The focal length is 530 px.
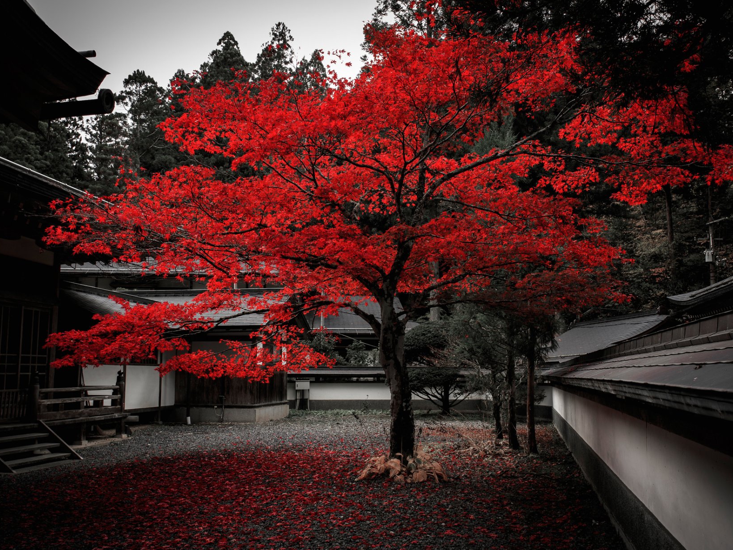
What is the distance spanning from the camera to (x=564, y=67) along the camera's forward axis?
335 inches

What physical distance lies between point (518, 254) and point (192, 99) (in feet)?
19.9

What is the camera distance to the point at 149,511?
7276mm

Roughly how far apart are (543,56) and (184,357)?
8911 mm

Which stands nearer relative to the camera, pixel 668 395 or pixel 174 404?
pixel 668 395

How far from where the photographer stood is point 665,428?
3654mm

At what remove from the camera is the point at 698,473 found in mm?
3328

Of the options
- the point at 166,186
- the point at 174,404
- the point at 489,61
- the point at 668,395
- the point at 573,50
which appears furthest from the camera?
the point at 174,404

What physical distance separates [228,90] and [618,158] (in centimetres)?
656

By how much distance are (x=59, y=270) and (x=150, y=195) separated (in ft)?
14.8

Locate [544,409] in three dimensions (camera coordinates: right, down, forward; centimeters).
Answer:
(674, 509, 1967)

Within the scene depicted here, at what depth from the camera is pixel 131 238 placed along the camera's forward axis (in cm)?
930

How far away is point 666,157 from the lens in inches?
323

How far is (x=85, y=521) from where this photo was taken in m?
6.75

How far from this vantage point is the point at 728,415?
5.63 feet

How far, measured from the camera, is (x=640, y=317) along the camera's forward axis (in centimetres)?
1905

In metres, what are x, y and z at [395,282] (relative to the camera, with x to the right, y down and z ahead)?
(0.54, 0.14, 9.63)

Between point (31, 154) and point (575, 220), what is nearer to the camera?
point (575, 220)

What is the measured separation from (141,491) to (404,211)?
6.50m

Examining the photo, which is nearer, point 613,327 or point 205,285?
point 613,327

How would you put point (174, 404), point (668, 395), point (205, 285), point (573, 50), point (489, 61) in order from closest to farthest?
point (668, 395) < point (573, 50) < point (489, 61) < point (174, 404) < point (205, 285)

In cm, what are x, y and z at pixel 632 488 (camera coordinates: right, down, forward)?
(273, 219, 530)

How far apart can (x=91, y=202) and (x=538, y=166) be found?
23.9 meters
